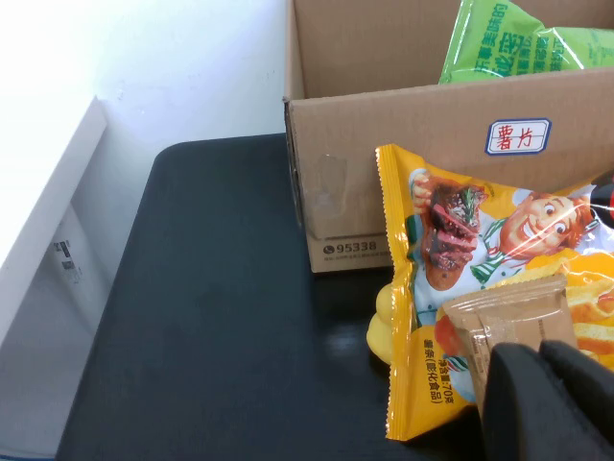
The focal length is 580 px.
Q1. What's the camera depth reading for the brown bar near (504,311)? Report lengths in cm. Format: JSON
A1. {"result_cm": 29.4}

Q2. What's the difference between how far pixel (241,22) is and how far pixel (351,351) is from the camera? Report lengths in cm. Format: JSON
A2. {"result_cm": 16.0}

Q3. Who is nearer to the camera, pixel (516,309) or pixel (558,375)? Format: JSON
A3. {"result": "pixel (558,375)"}

Q4. How much distance separates the camera from pixel (507,396)? Report lengths in cm. Format: JSON
A4. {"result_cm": 9.6}

Q5. How far is pixel (516,309) to the brown bar near (504,311)? Report lengths in cm. Format: JSON
A5. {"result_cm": 0.7}

Q6. Looking at this photo, what's the depth of pixel (233,86)? Report lengths in cm. Format: JSON
A6. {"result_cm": 58.5}

Q7. please estimate depth for pixel (589,235)
Report lengths in cm. Format: JSON
A7. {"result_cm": 30.5}

